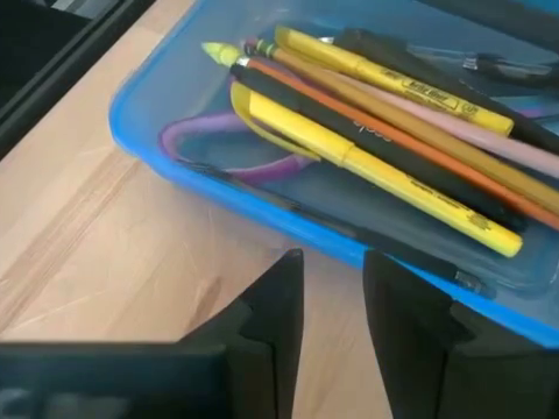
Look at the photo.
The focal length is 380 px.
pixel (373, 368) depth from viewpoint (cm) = 14
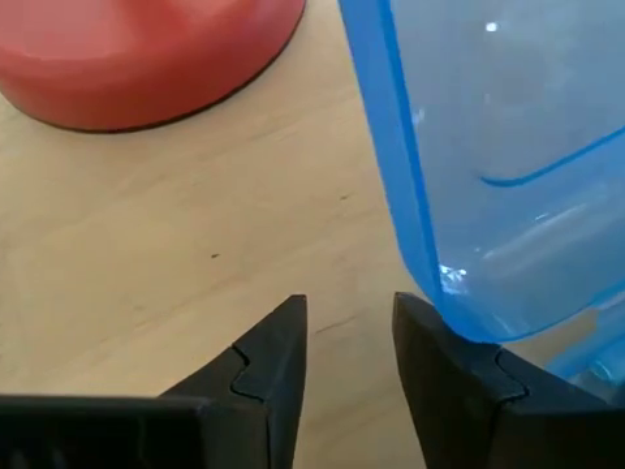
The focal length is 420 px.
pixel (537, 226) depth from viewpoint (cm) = 13
